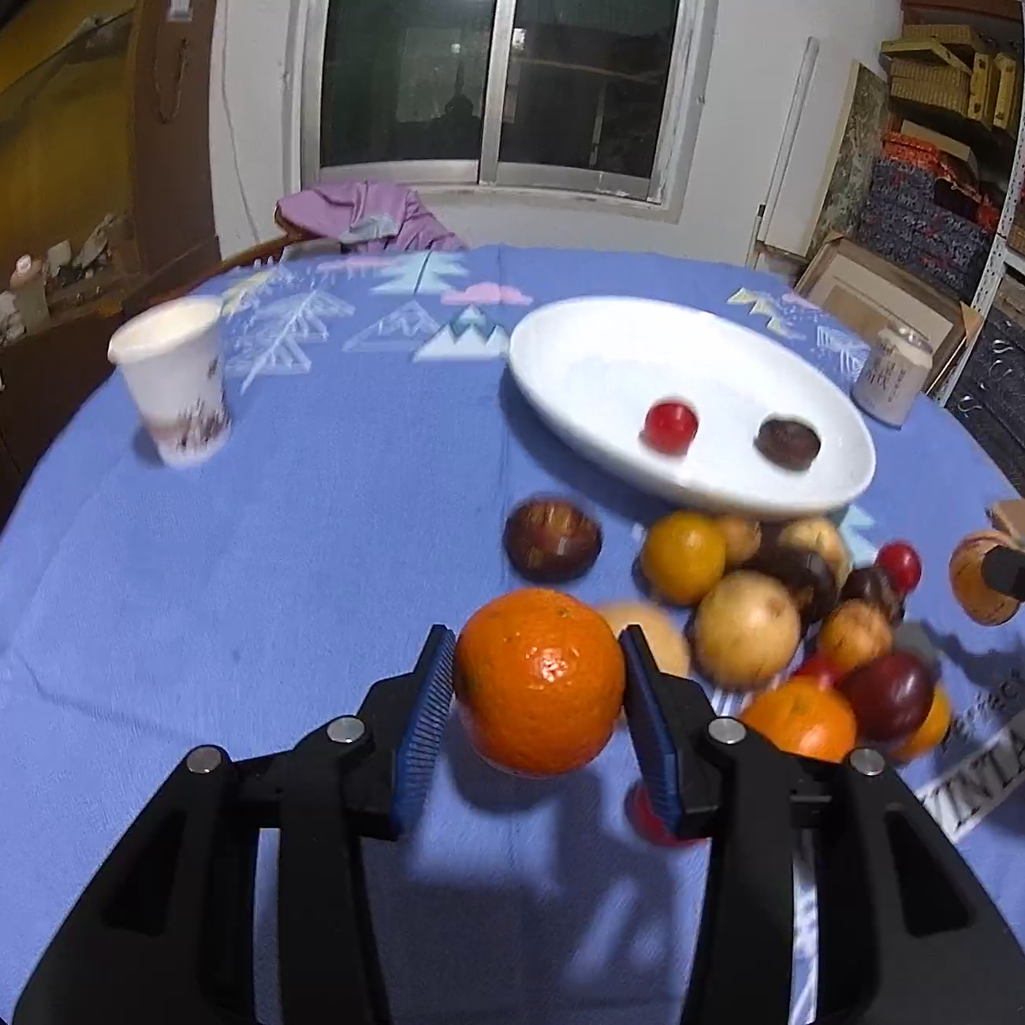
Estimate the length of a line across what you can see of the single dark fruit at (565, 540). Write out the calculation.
True span ≈ 4.3 cm
Edge pixels: (502, 540), (601, 540)
Span in pixels = 601 - 502 = 99 px
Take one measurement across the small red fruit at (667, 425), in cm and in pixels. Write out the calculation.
True span ≈ 3.0 cm
Edge pixels: (646, 416), (695, 437)
Span in pixels = √((695 - 646)² + (437 - 416)²) = 53 px
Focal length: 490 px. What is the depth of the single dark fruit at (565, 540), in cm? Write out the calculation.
Distance from the camera = focal length · true span / span in pixels = 490 · 4.3 / 99 = 21.3 cm
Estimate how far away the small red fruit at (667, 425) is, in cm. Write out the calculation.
Distance from the camera = focal length · true span / span in pixels = 490 · 3.0 / 53 = 27.7 cm
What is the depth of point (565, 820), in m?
0.141
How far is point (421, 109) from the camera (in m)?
1.012
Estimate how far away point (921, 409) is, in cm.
41.0
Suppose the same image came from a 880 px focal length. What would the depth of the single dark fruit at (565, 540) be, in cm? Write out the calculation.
Distance from the camera = focal length · true span / span in pixels = 880 · 4.3 / 99 = 38.2 cm
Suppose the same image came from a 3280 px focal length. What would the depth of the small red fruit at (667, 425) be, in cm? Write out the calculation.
Distance from the camera = focal length · true span / span in pixels = 3280 · 3.0 / 53 = 185.7 cm
